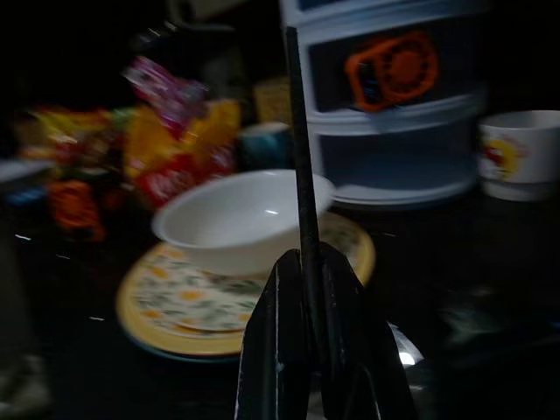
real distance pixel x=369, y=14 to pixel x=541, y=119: 23.6 centimeters.
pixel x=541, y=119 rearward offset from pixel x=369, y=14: 5.8 centimeters.
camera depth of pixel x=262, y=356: 6.7 centimeters.
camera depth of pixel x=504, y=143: 36.5 centimeters.
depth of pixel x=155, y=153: 44.9 centimeters.
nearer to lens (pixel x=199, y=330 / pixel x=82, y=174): Pixel x=199, y=330.
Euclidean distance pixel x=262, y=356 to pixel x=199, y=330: 18.2 centimeters.
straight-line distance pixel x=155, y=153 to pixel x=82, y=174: 10.0 centimeters.
